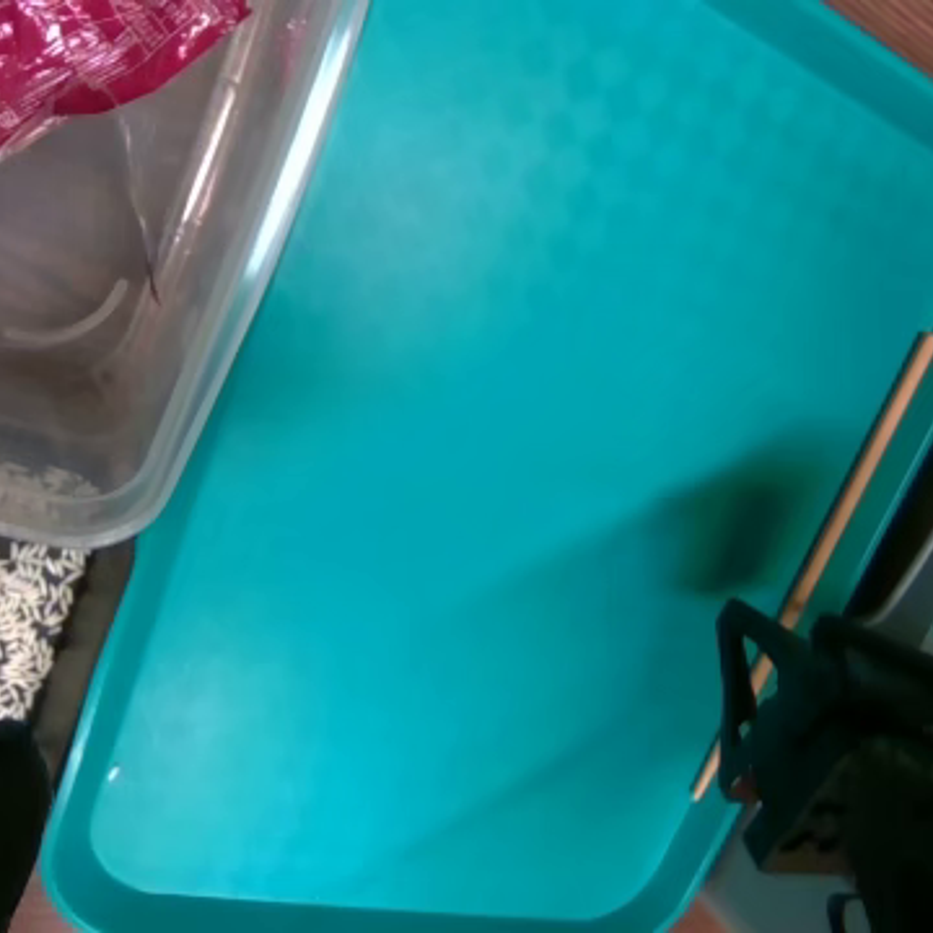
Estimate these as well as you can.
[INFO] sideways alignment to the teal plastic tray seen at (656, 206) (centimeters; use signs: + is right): 8
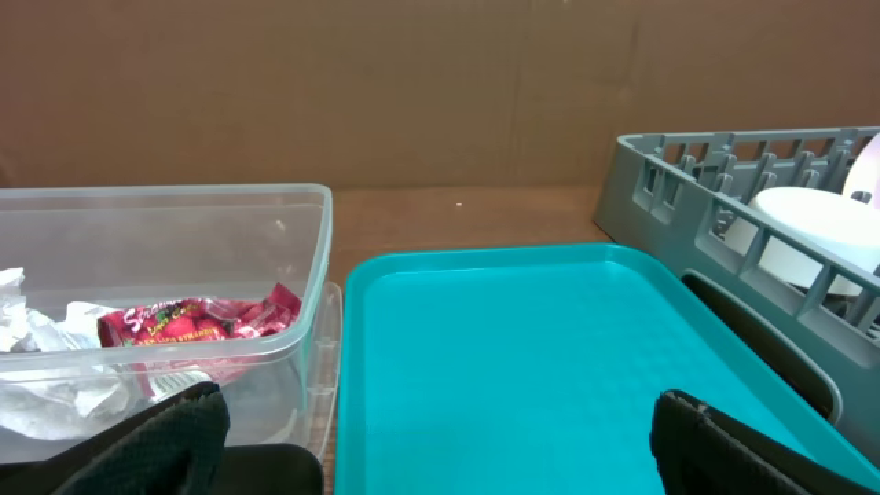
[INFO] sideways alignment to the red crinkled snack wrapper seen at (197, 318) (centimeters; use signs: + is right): -16
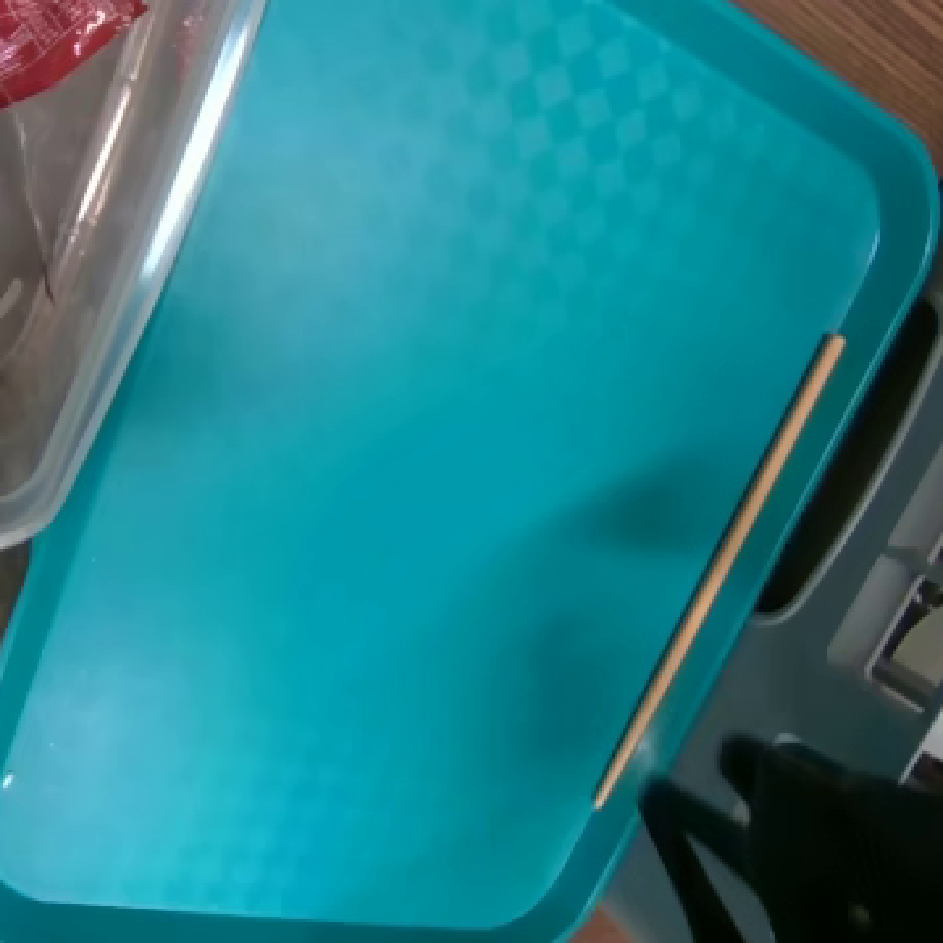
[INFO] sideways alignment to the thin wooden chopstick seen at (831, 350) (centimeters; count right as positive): 21
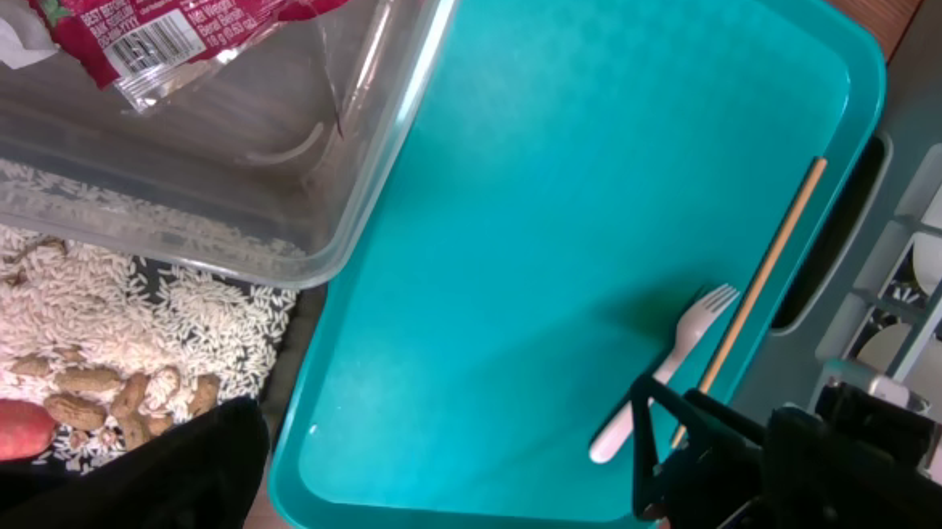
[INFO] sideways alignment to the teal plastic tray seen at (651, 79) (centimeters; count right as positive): 8
